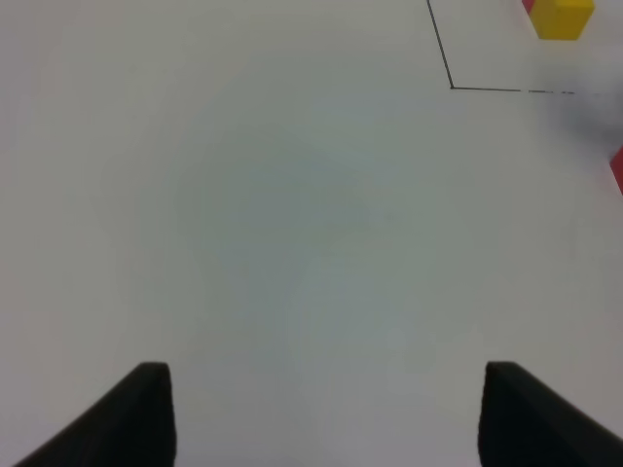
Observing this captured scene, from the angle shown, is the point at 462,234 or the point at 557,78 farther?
the point at 557,78

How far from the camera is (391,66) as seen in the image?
49.5 cm

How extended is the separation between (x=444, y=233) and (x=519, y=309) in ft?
0.22

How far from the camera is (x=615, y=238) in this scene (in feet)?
1.27

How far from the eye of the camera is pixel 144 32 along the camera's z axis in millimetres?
508

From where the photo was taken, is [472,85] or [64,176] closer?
[64,176]

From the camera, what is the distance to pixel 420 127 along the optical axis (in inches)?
17.63

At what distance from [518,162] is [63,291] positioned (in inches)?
12.38

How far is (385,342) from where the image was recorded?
0.33 meters

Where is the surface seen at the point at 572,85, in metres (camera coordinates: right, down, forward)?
(0.215, -0.119, 0.491)

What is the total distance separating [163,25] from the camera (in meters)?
0.52

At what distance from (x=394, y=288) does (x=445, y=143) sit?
0.455 feet

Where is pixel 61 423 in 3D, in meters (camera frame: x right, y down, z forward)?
(-0.122, 0.095, 0.294)

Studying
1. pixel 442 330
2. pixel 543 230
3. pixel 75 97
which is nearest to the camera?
pixel 442 330

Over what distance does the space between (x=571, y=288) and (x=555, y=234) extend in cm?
4.1

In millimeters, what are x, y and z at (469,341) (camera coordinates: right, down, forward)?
(89, 63, 334)

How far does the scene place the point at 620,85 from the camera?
0.49 meters

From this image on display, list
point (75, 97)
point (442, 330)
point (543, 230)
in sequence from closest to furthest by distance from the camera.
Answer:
point (442, 330) < point (543, 230) < point (75, 97)

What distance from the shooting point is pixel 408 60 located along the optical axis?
1.645 ft

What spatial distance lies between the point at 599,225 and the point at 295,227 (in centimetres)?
20.0

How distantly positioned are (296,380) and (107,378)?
9.8cm

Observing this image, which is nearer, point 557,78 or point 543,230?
point 543,230

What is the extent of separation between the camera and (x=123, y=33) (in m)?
0.51
